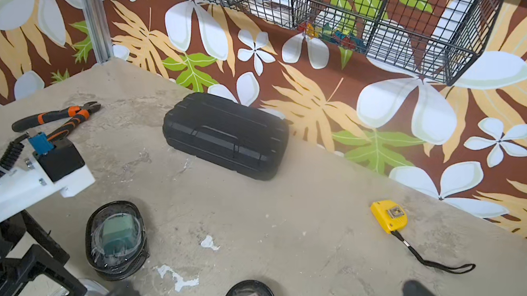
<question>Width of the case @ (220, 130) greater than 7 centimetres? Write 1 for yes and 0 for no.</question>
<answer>1</answer>
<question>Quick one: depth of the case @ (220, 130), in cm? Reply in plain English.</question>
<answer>The case @ (220, 130) has a depth from the camera of 52.4 centimetres.</answer>
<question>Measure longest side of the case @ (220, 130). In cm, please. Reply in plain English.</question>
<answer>A ruler laid along the case @ (220, 130) would read about 24.6 centimetres.</answer>
